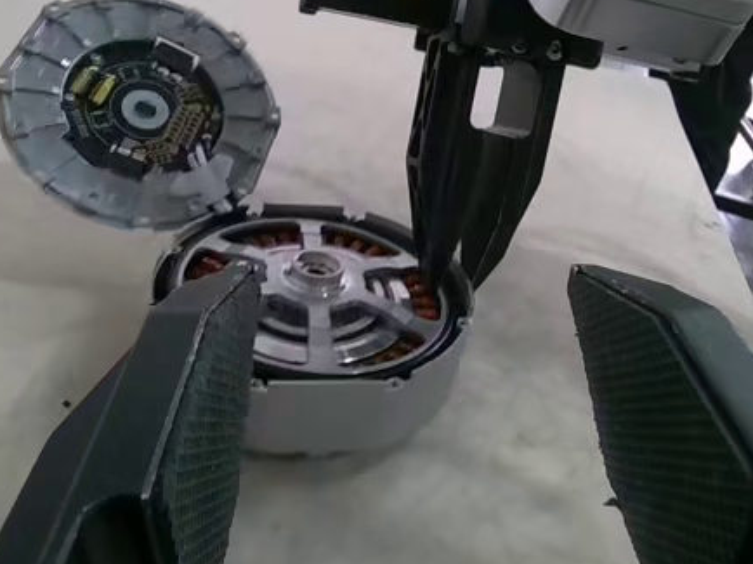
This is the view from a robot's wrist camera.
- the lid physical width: 8 cm
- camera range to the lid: 20 cm
